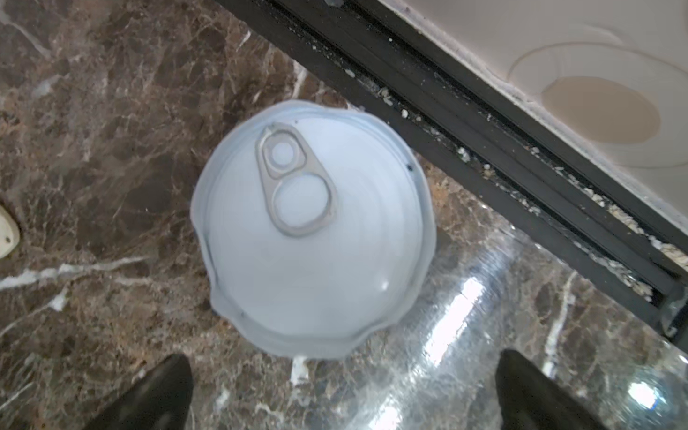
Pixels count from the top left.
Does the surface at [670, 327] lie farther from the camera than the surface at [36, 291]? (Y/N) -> Y
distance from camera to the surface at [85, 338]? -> 16.3 centimeters
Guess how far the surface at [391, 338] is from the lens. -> 16.6 centimeters
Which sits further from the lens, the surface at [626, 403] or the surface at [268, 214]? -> The surface at [626, 403]
